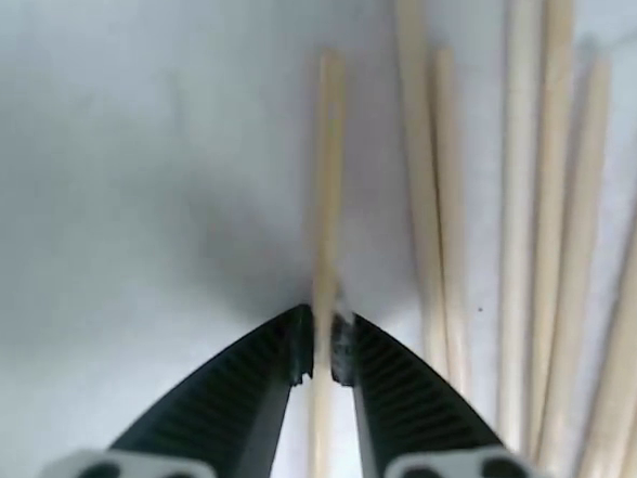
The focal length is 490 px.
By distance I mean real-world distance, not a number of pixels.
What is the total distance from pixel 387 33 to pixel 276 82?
0.095 feet

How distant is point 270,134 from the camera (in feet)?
0.40

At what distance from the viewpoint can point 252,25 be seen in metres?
0.12

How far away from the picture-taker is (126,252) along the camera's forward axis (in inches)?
5.12

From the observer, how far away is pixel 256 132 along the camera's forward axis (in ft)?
0.40

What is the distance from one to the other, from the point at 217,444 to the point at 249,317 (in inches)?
2.08

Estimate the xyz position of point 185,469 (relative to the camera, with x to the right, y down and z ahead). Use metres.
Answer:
(-0.020, 0.036, 0.076)

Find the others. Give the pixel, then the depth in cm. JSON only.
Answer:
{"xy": [522, 218], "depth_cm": 12.8}

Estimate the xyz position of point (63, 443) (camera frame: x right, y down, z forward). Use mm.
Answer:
(-75, 60, 147)

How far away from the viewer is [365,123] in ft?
0.40

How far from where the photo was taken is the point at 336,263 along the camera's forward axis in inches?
5.28

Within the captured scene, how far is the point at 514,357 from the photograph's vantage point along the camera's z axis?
13.8cm

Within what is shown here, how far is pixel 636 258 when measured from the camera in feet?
0.42

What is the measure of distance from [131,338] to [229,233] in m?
0.04

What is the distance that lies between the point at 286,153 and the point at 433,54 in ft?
0.14
